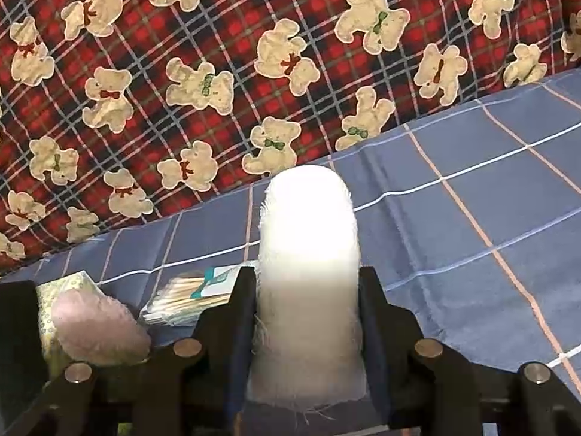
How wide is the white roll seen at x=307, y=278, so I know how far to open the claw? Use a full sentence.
Width-wise, the white roll seen at x=307, y=278 comes in at 3.1 centimetres.
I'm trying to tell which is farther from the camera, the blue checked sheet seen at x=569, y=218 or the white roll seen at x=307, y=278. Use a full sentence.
When the blue checked sheet seen at x=569, y=218 and the white roll seen at x=307, y=278 are compared by camera distance, the farther is the blue checked sheet.
